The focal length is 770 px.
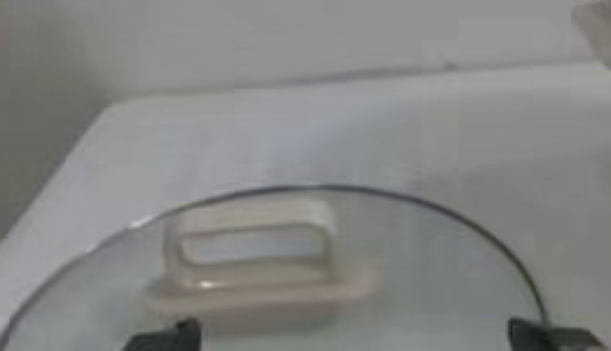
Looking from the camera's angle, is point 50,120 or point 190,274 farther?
point 50,120

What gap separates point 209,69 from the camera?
0.712 metres

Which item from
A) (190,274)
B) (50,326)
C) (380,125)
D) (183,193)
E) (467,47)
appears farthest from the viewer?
(467,47)

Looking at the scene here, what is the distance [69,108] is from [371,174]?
0.344 meters

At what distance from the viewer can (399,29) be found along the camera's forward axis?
0.682 m

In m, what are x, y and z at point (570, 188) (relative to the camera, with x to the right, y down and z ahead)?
(0.169, 0.008, 0.489)

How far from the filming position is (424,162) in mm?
545

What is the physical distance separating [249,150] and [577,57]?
0.312 metres

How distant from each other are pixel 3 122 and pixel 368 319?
500 millimetres

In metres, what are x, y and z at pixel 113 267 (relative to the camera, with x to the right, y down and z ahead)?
(-0.115, 0.055, 0.465)

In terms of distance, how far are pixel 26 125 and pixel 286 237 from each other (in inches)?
18.28

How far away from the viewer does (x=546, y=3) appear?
0.663m

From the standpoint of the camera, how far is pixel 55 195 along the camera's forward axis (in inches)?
22.17

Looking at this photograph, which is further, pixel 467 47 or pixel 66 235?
pixel 467 47

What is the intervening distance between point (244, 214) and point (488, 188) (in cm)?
19.7

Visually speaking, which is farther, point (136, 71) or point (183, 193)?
point (136, 71)

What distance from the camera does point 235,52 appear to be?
27.68 inches

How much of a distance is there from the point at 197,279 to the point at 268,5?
14.21 inches

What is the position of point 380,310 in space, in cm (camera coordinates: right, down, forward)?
(3.9, 6.9, 40.1)

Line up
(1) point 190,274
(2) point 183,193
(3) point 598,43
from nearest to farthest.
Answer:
(3) point 598,43 < (1) point 190,274 < (2) point 183,193

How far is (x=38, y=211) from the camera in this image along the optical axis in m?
0.543

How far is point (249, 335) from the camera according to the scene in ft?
1.295

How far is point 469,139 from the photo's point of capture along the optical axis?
56.7 cm
